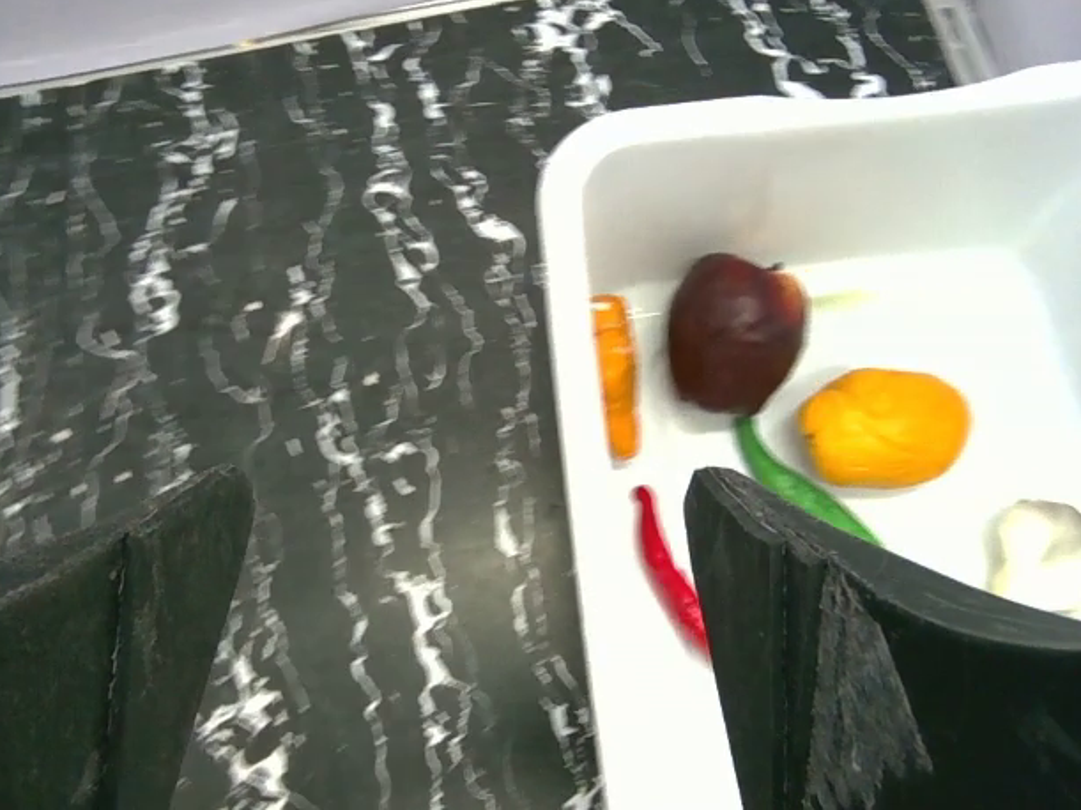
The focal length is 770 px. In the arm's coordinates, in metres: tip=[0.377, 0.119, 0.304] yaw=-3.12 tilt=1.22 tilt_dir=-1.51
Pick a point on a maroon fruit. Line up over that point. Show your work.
Maroon fruit: pixel (740, 306)
Where the gripper would land: (540, 596)
Error right in the picture ≈ 0.107 m
Error up in the picture ≈ 0.132 m
Picture right, in the arm's axes = (cos(yaw), sin(yaw)) = (cos(-3.12), sin(-3.12)) = (-1.000, -0.022)
Picture up, in the arm's axes = (-sin(yaw), cos(yaw)) = (0.022, -1.000)
Move = error right · picture right + error up · picture up = 0.107 · (-1.000, -0.022) + 0.132 · (0.022, -1.000) = (-0.104, -0.134) m
Goal = tip + move = (0.377, 0.119) + (-0.104, -0.134) = (0.273, -0.015) m
Length of the move = √((-0.104)² + (-0.134)²) = 0.170 m
Already lined up (within 0.02 m)? 0.170 ≥ 0.02, so no
